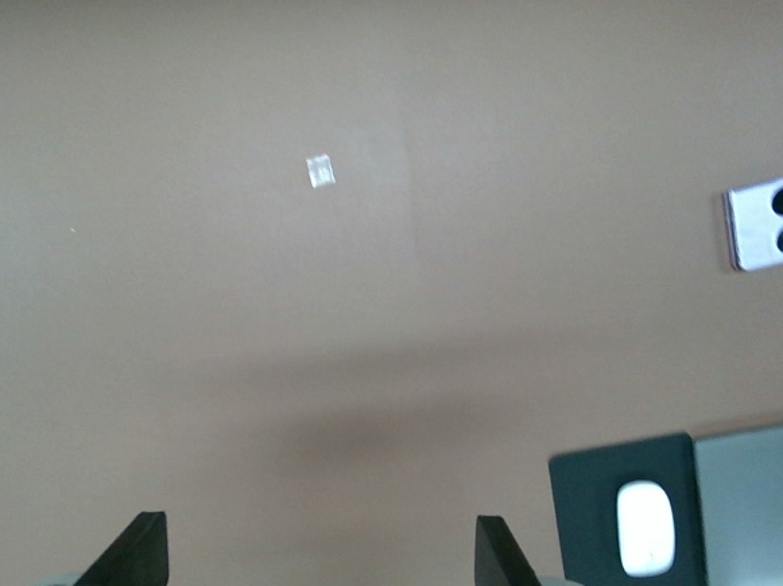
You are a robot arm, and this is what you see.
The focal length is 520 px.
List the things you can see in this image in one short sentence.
There is a white mouse, a dark mouse pad, part of a flat silver-grey object, part of a pale object with dark round holes or lenses, a small shiny square and two dark gripper fingers.
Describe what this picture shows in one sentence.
A gripper's two dark fingers reach over a mostly empty beige-brown surface, with a white mouse on a dark pad beside a flat silver-grey object at the lower right, a pale object with dark circles at the right edge and a small shiny square near the top.
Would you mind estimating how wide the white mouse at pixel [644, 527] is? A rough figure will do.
approx. 6 centimetres
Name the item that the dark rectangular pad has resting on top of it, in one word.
Mouse
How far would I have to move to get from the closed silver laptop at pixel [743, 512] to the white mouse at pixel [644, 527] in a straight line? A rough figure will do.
approx. 11 centimetres
